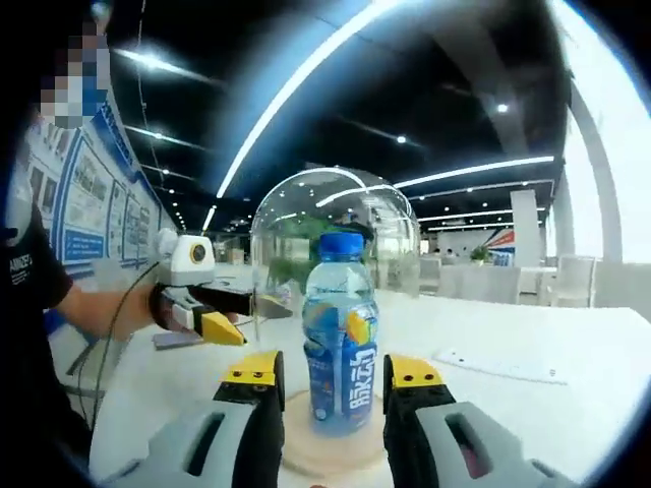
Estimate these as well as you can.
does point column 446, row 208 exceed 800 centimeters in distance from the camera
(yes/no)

no

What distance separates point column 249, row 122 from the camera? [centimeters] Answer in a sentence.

From the viewpoint of this photo, point column 249, row 122 is 251.9 centimeters away.

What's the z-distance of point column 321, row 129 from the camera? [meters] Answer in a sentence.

In camera coordinates, point column 321, row 129 has a depth of 2.875 meters.

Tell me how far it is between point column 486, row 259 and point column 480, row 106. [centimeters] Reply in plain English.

Straight-line distance, point column 486, row 259 to point column 480, row 106: 240.7 centimeters.

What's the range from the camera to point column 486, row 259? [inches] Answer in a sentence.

Measured from the camera, point column 486, row 259 is 115.6 inches away.

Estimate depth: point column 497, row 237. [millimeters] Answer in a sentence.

Relative to the camera, point column 497, row 237 sits at a depth of 4359 millimeters.

